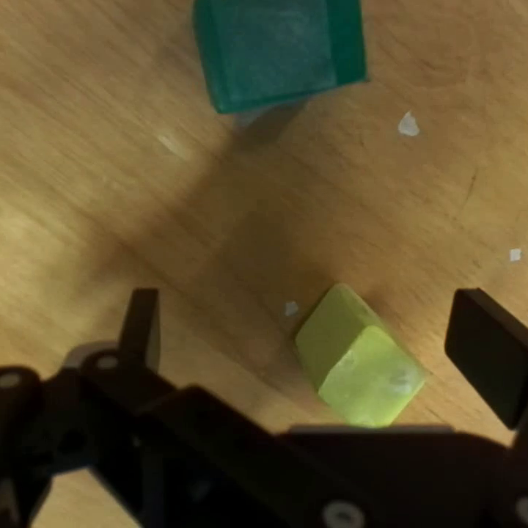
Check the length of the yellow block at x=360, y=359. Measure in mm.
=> Around 42 millimetres.
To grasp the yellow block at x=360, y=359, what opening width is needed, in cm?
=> Around 2.8 centimetres.
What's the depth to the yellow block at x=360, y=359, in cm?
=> Around 15.7 centimetres.
